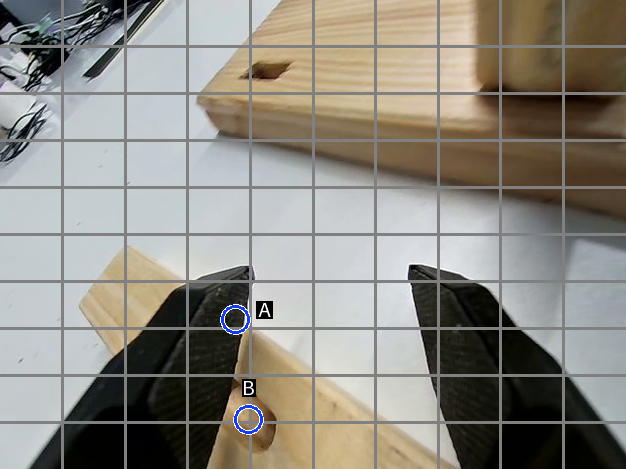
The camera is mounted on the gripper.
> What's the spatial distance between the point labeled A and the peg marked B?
3.5 centimeters
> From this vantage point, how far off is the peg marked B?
9.6 centimeters
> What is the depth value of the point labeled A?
8.8 centimeters
